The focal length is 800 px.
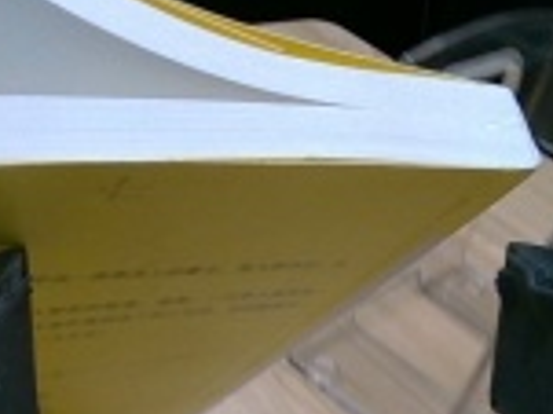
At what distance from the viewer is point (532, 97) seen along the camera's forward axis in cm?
38.4

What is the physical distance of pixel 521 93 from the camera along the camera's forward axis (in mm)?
375

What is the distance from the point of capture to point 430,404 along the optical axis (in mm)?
355

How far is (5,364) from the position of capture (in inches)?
3.10

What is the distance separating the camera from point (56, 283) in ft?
0.409

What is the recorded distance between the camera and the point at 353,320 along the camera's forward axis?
0.387 meters

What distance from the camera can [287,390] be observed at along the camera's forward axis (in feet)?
1.124

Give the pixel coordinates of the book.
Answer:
(247, 250)
